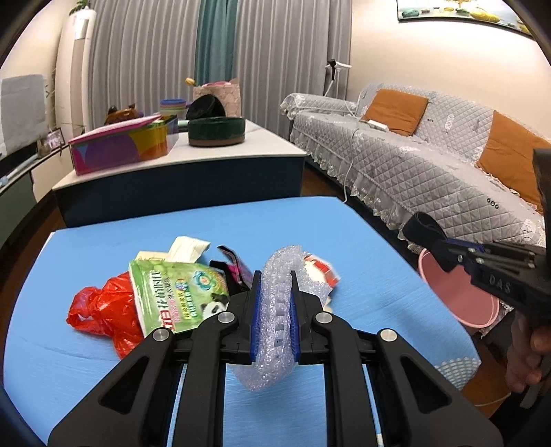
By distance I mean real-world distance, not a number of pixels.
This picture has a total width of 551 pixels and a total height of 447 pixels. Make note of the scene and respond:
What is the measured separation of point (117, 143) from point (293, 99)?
1.64 metres

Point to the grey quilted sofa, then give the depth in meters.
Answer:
(430,165), 0.600 meters

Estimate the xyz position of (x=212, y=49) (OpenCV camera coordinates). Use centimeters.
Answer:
(-60.9, -167.1, 144.6)

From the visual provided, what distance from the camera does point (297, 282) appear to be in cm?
10.7

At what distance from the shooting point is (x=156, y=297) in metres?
0.17

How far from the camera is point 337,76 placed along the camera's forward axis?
1835 millimetres

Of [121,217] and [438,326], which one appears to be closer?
[438,326]

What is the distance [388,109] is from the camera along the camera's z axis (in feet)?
4.20

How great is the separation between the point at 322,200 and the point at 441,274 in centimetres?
38.5

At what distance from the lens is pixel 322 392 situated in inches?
5.92

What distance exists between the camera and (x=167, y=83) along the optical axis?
1.53 metres

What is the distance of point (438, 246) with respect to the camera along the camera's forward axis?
15.9 centimetres

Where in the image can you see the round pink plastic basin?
(458, 295)

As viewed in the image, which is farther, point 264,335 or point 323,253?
point 323,253

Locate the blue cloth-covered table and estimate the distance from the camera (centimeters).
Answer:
(362, 240), 35.6 centimeters

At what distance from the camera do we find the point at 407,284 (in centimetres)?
26.8

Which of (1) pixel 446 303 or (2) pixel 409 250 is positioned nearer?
(1) pixel 446 303

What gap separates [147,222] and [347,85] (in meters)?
2.61

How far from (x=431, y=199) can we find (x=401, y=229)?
0.20m

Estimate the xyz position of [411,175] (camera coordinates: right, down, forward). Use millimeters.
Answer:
(529, -190, 695)
